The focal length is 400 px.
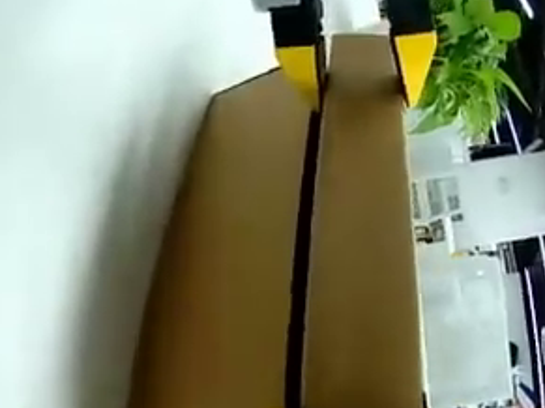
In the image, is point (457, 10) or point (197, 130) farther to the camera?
point (457, 10)

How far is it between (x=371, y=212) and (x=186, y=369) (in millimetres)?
105

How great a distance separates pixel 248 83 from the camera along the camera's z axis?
285mm

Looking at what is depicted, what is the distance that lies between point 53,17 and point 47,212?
4.07 inches

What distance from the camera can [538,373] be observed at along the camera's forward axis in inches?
164.46

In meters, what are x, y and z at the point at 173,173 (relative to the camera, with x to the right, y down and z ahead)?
(-0.064, -0.020, 0.246)

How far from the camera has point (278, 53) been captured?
0.662 ft

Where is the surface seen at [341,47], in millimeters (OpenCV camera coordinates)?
(40, -100, 234)

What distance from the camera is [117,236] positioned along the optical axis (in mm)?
196

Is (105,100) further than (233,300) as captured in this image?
Yes

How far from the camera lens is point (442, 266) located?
42.73 inches

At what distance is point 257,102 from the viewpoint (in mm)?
259

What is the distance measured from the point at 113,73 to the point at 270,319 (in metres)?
0.164

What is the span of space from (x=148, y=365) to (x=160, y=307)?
31mm

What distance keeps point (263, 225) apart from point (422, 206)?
11.267 ft

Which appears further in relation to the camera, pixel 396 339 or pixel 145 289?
pixel 145 289

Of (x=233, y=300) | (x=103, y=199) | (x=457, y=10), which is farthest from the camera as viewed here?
(x=457, y=10)

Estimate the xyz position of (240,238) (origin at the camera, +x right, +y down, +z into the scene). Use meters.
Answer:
(-0.016, 0.017, 0.192)

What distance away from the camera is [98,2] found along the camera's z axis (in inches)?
7.91

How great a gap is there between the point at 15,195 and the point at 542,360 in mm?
5929

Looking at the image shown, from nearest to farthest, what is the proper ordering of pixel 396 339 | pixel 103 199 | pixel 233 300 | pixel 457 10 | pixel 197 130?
pixel 396 339 → pixel 233 300 → pixel 103 199 → pixel 197 130 → pixel 457 10

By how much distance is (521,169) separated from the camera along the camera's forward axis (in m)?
5.052

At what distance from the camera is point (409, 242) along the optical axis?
0.458ft
